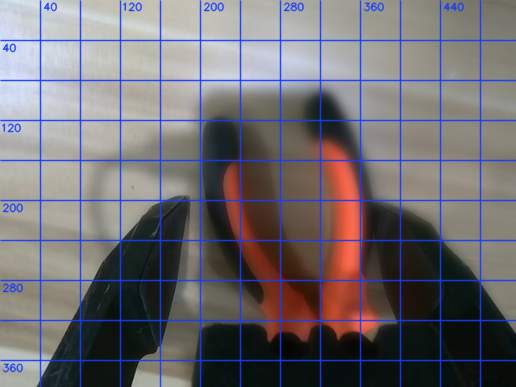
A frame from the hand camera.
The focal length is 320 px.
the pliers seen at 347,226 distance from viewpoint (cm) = 11
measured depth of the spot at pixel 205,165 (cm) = 11
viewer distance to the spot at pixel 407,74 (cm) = 11
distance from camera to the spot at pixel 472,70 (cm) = 11
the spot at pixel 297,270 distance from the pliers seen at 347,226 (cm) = 3
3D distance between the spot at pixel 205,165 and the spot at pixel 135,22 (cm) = 6
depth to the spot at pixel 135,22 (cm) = 11
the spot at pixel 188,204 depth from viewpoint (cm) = 12
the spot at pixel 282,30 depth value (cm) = 11
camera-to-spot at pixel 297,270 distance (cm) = 13
